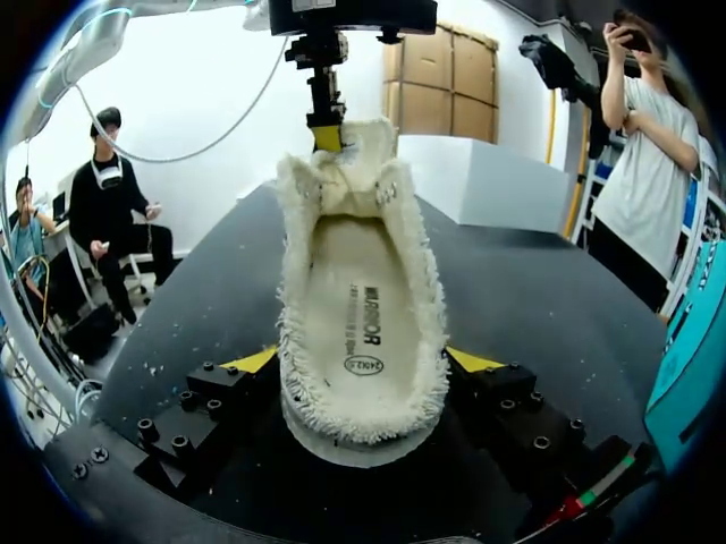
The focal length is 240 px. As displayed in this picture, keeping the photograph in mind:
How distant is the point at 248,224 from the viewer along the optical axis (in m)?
0.31

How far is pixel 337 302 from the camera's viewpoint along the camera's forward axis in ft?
0.45

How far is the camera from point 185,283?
181mm

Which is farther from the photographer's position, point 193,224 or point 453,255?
point 193,224

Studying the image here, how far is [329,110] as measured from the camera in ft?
0.51

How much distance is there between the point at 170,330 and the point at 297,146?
1448mm

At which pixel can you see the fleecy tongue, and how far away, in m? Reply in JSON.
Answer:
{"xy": [357, 159], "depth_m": 0.189}

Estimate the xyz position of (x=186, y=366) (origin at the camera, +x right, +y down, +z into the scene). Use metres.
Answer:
(-0.108, 0.061, 0.109)

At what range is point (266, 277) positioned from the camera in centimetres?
20.2

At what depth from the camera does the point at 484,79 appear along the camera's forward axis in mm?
1093

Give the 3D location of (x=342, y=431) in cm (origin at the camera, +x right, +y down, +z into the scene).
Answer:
(-0.7, 5.5, 6.7)

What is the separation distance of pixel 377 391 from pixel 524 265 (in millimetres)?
262

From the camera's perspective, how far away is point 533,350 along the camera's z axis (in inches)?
5.33

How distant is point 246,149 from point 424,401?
1617 mm

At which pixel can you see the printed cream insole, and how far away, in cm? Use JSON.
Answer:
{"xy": [361, 329], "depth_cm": 12.3}

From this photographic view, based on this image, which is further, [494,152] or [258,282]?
[494,152]

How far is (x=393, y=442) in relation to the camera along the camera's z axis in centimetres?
6.9

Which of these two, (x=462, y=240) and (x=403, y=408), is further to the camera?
(x=462, y=240)

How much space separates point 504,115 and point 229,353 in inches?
74.85
